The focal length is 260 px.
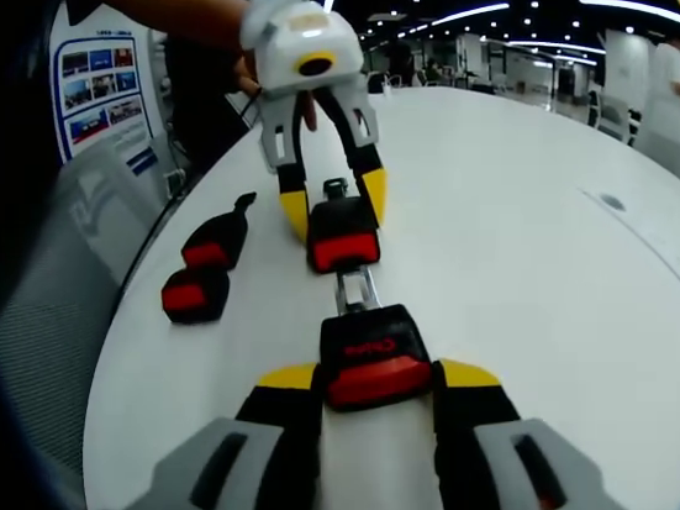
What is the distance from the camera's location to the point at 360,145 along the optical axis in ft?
0.63

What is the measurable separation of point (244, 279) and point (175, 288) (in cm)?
6.0

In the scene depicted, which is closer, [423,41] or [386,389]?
[386,389]

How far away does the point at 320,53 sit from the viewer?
120mm

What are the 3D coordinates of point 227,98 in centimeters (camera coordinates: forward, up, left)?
(87.6, 64.4, 49.0)

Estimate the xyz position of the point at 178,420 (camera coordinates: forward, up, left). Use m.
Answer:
(0.115, -0.102, 0.104)

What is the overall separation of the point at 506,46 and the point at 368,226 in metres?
6.80

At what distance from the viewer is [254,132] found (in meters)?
0.78

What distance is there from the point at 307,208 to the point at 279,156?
48 millimetres

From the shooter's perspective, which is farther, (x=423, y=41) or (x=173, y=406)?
(x=423, y=41)

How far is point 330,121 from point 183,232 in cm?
54.4

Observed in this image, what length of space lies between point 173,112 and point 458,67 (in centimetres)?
571.2

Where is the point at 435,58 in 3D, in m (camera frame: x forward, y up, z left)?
(4.416, 4.507, -2.025)

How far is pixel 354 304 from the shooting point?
16.1 centimetres

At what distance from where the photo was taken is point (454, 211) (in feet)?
0.74

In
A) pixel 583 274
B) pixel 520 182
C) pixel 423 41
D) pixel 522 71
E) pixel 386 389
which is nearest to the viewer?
pixel 386 389

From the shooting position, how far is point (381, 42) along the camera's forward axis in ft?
15.25

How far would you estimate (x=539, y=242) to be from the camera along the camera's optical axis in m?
0.17

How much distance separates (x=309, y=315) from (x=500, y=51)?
6.81 metres

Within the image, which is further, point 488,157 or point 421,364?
point 488,157

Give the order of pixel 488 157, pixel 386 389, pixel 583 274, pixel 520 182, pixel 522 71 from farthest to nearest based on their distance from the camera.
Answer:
1. pixel 522 71
2. pixel 488 157
3. pixel 520 182
4. pixel 583 274
5. pixel 386 389

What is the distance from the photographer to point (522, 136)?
0.40m

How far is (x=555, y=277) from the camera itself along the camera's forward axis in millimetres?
142
